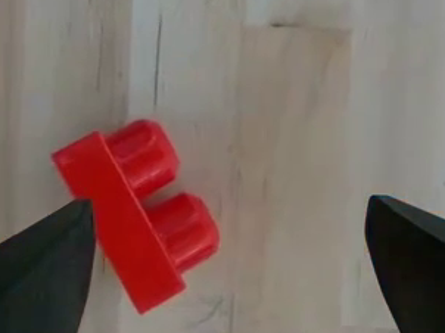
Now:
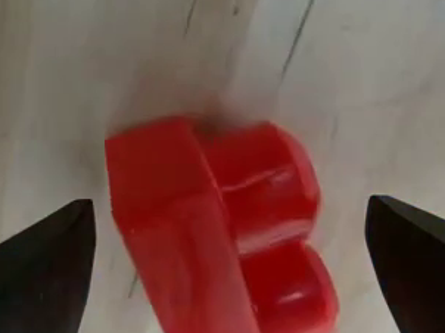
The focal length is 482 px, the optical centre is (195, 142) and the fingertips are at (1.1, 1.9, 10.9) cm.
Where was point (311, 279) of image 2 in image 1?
[194, 212]
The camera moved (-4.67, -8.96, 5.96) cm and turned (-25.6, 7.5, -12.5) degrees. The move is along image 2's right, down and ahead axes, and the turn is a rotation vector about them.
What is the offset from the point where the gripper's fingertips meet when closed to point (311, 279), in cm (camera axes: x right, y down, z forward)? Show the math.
Match in image 1: (194, 212)
Lens distortion: small
Without the rotation = (194, 212) rotated by (25.6, -7.5, 12.5) degrees = (137, -17)
Disparity in y = -17 - 279 = -296 px
Pixels from centre = -17 - 142 = -159 px
Depth = (focal length * move down - pixels from centre * move ahead) / disparity = (482 * (-8.96) - (-159) * 5.96) / (-296) = (-4318.72 - (-947.64)) / (-296) = -3371.08 / (-296) = 11.4 cm
Right of the camera = (x - centre x) * depth / focal length = (311 - 195) * 11.4 / 482 = 2.7 cm
Down from the camera = (y - centre y) * depth / focal length = (279 - 142) * 11.4 / 482 = 3.2 cm
Offset = (right, down, depth) - fingertips = (2.7, 3.2, 11.4) - (1.1, 1.9, 10.9) = (1.6, 1.3, 0.5) cm
Is that point where the fingertips would close? maybe
